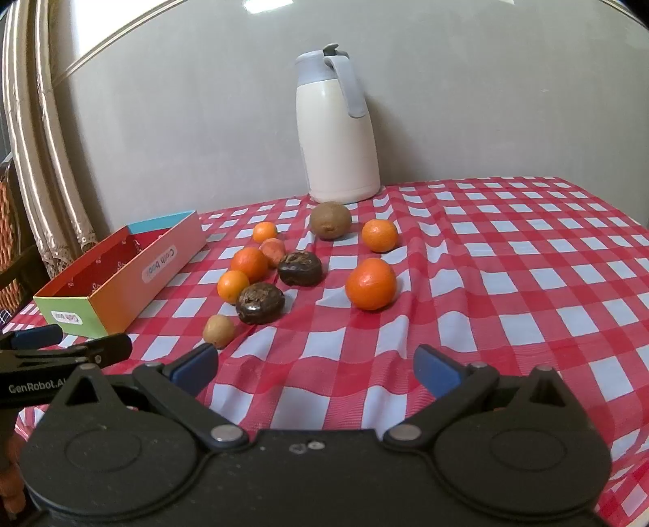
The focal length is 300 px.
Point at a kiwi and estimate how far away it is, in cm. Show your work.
Position in the image: (329, 222)
Opposite edges: (310, 220), (351, 220)
Size in the image = 351 − 310 = 41 px
Real size ≈ 4.9 cm
Depth = focal length × real size / size in the image = 300 × 4.9 / 41 = 35.9 cm
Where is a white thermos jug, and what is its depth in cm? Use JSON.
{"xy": [334, 125], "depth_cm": 41.3}
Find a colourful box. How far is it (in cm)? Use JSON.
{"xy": [95, 299], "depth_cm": 23.3}
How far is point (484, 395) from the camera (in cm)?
7.0
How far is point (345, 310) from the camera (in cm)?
24.0
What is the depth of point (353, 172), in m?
0.453
